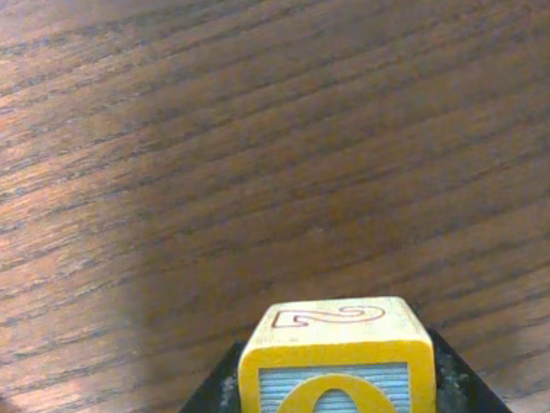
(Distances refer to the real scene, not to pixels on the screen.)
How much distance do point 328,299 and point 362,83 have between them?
4.7cm

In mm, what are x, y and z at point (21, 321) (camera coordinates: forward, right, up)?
(109, -55, -25)

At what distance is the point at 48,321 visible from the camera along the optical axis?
0.354 ft

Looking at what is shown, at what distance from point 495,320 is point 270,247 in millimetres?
51

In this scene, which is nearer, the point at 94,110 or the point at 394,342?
the point at 394,342

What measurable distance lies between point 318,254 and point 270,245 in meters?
0.010

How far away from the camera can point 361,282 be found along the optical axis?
0.328 feet

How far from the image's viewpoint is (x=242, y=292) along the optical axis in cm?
10.3

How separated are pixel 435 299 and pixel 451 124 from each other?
38 millimetres

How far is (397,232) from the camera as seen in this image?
0.099m

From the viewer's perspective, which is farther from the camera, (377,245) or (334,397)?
(377,245)

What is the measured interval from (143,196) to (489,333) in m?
0.080

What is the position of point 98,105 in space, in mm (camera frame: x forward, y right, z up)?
(106, -38, 22)

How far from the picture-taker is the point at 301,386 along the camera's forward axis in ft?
0.230

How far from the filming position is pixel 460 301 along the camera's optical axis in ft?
0.321

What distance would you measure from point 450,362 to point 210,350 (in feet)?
0.167

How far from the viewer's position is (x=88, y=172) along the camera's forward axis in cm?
10.7

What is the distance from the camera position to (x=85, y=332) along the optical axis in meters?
0.107

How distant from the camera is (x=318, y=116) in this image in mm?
101

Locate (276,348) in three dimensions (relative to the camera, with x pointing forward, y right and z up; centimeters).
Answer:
(7.1, 0.0, -2.1)

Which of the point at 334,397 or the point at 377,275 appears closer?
the point at 334,397
